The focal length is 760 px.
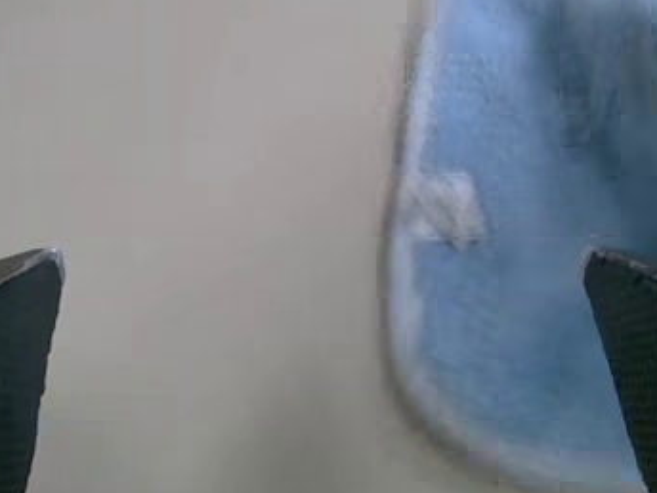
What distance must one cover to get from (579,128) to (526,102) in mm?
22

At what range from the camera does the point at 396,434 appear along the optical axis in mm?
180

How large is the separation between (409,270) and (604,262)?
0.343 feet

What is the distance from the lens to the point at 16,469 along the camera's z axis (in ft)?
0.265

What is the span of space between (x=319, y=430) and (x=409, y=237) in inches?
2.41

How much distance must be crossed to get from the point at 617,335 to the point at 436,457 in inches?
3.35

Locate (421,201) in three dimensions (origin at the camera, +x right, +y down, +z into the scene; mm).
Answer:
(26, -13, 220)

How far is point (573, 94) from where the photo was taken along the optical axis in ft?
0.749

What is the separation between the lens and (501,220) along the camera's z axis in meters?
0.209

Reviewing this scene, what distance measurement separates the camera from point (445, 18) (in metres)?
0.270

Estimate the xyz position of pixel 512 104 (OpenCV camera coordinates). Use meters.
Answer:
(0.057, -0.045, 0.238)

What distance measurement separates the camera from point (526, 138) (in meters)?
0.226

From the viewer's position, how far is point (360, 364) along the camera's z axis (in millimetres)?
192

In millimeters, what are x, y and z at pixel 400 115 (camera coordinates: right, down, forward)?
(23, -43, 245)

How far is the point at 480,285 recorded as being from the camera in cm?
19.7

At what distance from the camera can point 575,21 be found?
0.773ft

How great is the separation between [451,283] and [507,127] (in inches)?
2.37
